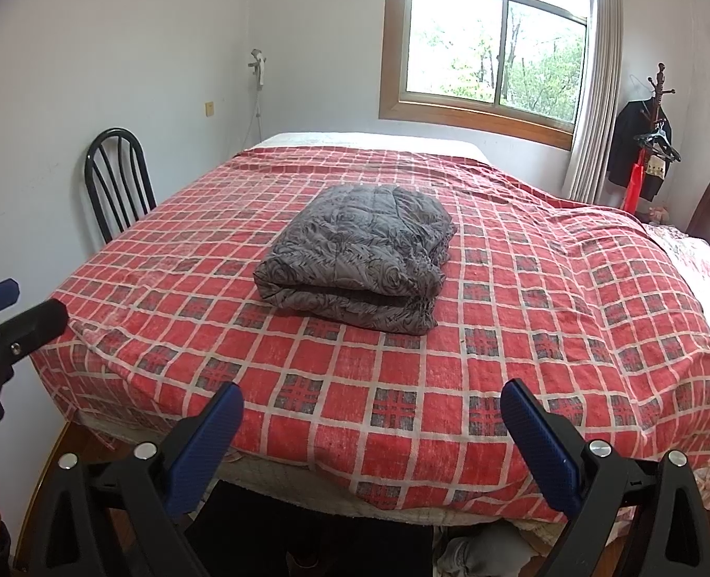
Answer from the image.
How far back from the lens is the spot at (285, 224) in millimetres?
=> 613mm
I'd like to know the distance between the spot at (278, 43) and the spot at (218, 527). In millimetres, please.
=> 2510mm
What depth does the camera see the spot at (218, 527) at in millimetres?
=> 359mm
